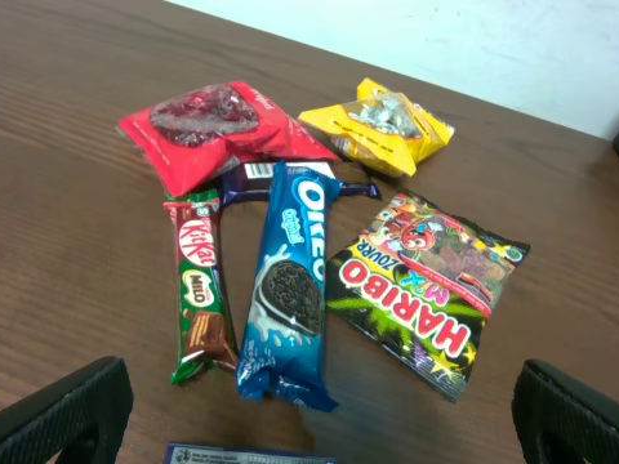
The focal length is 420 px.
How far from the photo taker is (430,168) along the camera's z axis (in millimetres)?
427

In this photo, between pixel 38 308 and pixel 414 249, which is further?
pixel 414 249

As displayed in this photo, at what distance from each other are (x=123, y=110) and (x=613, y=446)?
421 millimetres

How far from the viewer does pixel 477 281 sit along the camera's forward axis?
0.299 m

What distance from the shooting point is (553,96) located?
0.574 meters

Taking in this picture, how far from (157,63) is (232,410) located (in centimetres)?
39.2

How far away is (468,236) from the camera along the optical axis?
0.330 m

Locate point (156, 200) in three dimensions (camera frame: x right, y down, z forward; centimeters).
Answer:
(-11.5, -2.4, 31.8)

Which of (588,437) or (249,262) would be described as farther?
(249,262)

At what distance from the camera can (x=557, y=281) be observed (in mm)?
343

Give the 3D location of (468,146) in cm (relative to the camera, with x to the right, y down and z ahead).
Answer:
(18.3, -9.9, 47.7)

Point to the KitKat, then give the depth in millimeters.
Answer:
[197, 284], 249 millimeters

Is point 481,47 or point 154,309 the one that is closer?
point 154,309

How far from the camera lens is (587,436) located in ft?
0.226

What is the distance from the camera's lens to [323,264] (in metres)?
0.257

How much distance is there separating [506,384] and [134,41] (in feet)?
1.679

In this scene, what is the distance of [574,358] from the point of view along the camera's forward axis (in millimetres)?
289

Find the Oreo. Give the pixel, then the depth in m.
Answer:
(290, 277), 0.238 m

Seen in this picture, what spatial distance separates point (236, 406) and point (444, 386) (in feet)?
0.404
